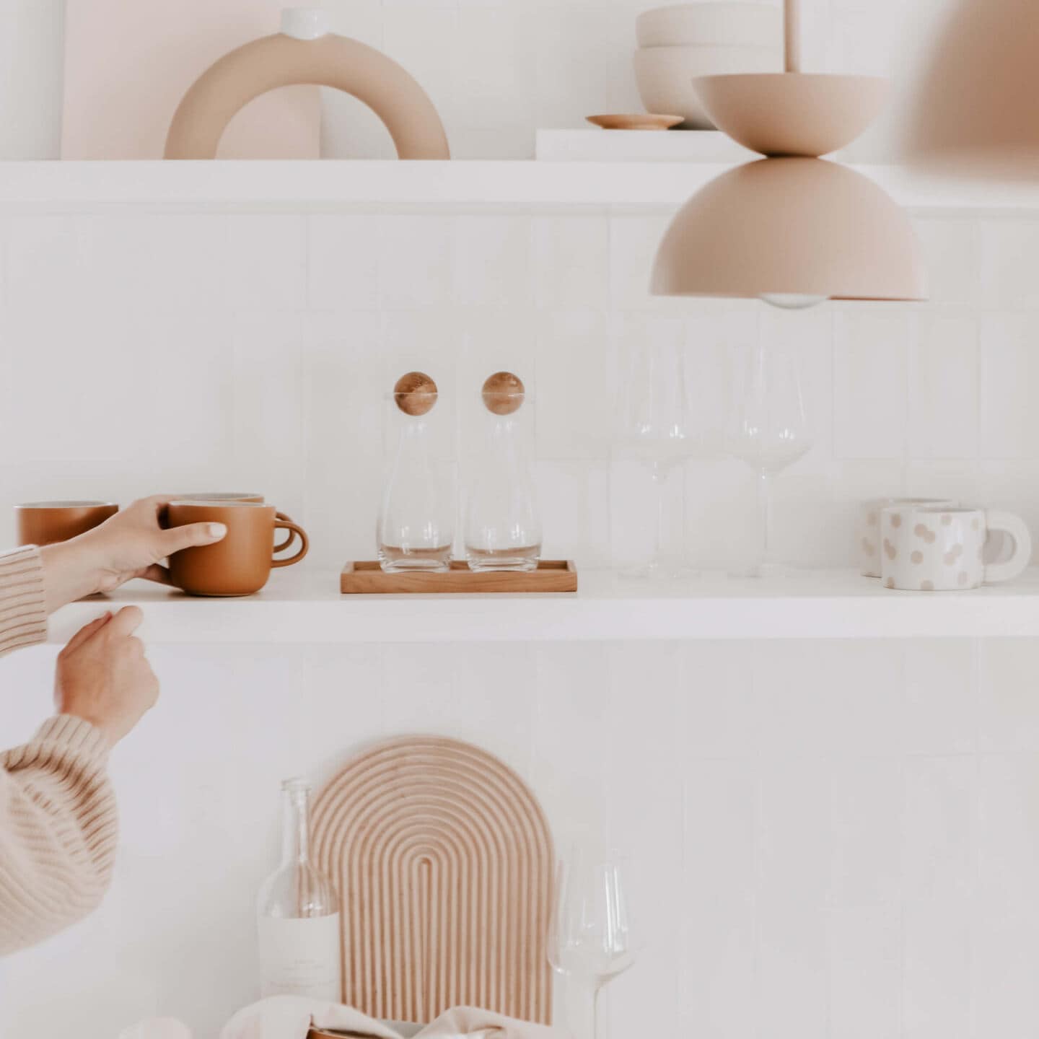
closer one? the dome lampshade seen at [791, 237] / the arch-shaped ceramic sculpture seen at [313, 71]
the dome lampshade
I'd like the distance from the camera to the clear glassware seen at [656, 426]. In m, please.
about 1.74 m
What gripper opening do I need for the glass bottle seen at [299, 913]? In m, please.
about 0.08 m
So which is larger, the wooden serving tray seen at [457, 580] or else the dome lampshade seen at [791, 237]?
the wooden serving tray
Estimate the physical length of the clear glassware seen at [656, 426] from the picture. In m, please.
about 0.22 m
